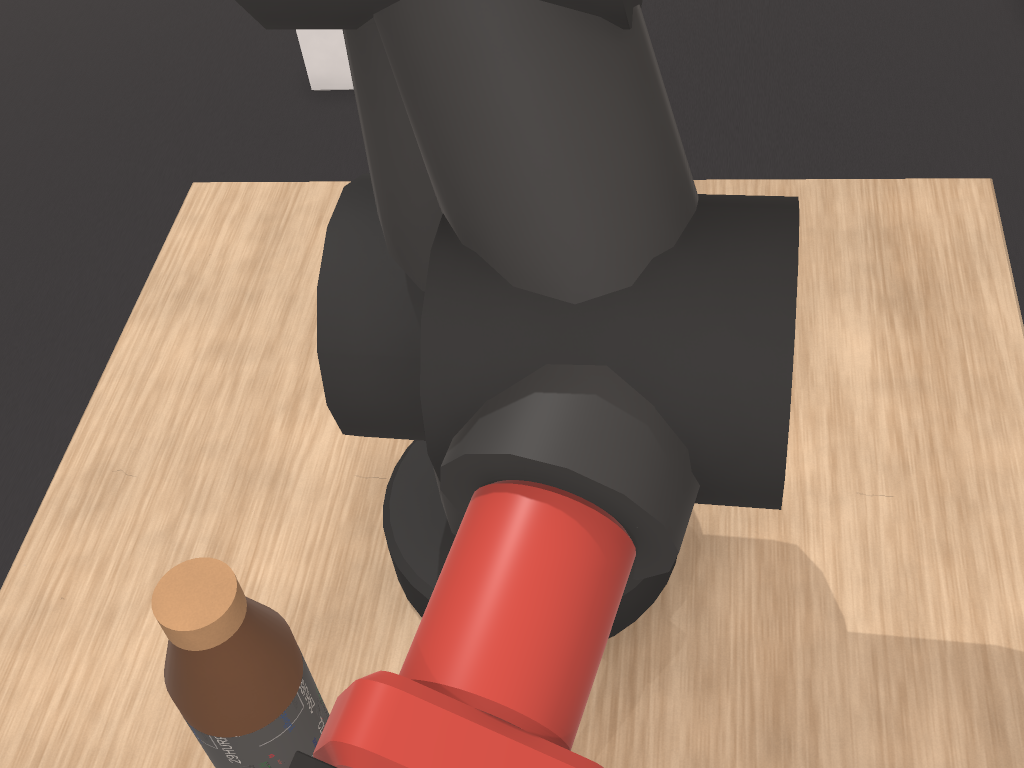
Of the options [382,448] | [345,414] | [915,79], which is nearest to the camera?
[345,414]

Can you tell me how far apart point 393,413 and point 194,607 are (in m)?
0.102

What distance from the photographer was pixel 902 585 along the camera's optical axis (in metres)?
0.562

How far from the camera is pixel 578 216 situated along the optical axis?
0.373 m

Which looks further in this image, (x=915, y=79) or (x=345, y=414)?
(x=915, y=79)

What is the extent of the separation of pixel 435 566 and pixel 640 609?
0.095m

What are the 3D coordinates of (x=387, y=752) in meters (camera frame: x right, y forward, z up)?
(-0.034, 0.329, -0.099)

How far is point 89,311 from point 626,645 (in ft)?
4.271

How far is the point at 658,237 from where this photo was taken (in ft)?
1.255

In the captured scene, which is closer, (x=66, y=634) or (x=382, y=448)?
(x=66, y=634)

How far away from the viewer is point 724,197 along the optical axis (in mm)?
413

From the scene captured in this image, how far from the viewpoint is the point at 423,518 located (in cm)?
57.3

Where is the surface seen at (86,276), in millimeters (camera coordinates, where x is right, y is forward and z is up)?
(-600, 1725, 152)

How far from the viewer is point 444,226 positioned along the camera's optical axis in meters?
0.404

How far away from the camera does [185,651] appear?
1.406 ft

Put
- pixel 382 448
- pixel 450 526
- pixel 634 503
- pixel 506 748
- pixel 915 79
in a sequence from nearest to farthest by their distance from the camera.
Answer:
pixel 506 748 → pixel 634 503 → pixel 450 526 → pixel 382 448 → pixel 915 79

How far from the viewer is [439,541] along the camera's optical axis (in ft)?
1.846

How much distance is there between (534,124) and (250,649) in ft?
0.693

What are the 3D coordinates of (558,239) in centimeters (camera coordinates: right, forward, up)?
(1.4, 37.5, 4.4)

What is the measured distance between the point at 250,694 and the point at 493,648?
130mm

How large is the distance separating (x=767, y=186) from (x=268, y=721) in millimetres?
470

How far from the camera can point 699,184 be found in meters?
0.771
